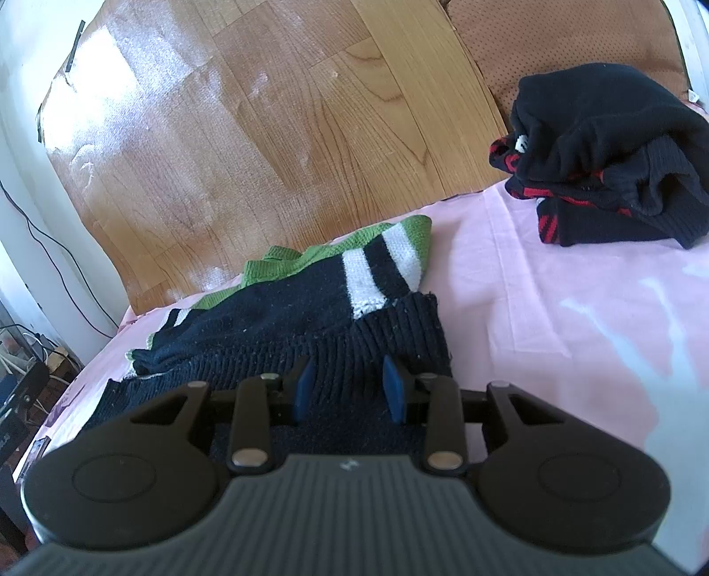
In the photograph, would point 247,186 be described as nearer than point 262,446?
No

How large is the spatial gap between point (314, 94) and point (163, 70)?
22.1cm

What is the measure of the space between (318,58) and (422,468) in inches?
13.33

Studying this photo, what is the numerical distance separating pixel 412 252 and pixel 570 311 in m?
0.112

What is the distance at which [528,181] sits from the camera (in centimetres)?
18.6

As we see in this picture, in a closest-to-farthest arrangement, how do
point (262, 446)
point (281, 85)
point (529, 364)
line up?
point (262, 446) < point (529, 364) < point (281, 85)

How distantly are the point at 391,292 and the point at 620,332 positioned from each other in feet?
0.415

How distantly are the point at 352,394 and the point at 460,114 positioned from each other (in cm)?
25.1

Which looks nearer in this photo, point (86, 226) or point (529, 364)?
point (529, 364)

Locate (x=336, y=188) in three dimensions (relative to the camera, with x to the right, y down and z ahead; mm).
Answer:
(-23, -119, 328)

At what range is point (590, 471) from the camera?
49 millimetres

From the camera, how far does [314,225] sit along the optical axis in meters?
0.359

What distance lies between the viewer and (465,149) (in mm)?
266

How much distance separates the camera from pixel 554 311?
0.480 feet

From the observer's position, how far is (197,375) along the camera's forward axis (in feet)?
0.647

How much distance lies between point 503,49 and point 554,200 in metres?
0.155

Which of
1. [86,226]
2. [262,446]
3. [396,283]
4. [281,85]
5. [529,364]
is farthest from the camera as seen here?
[86,226]

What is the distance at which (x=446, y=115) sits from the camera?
0.256 metres

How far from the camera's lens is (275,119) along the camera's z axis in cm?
30.3

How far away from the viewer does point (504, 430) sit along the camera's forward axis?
0.225 feet

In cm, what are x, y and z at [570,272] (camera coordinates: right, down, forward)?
(11.9, -1.8, 16.0)

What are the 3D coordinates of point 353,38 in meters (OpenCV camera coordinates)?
(-0.005, -0.247, 0.238)

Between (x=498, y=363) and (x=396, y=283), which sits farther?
(x=396, y=283)
